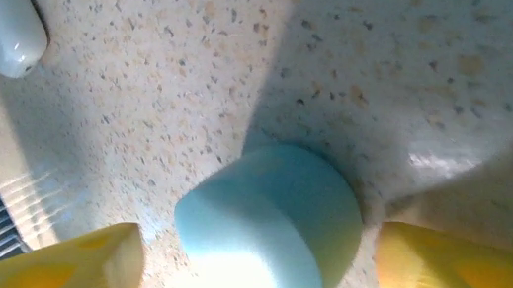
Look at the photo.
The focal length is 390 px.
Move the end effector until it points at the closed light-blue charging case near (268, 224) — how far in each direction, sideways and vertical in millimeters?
2 millimeters right, 11 millimeters up
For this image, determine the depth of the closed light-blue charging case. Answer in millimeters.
roughly 83 millimeters
